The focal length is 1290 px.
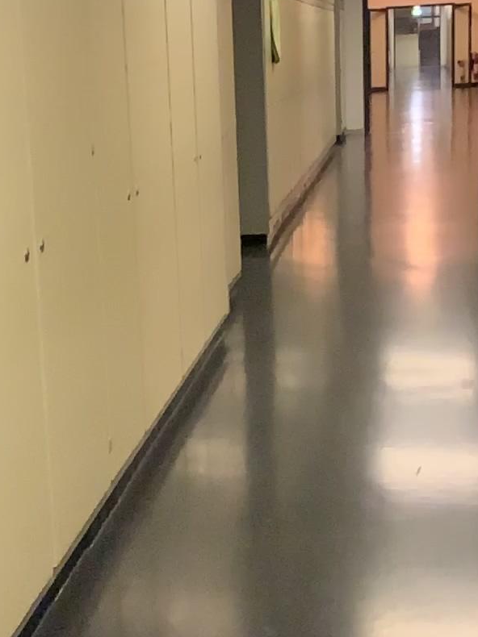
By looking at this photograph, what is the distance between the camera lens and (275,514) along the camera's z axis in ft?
12.8

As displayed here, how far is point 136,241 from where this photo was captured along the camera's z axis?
4.26 m

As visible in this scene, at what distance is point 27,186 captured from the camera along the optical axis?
118 inches

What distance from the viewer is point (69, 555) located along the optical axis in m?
3.55

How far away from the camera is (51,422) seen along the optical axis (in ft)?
10.5
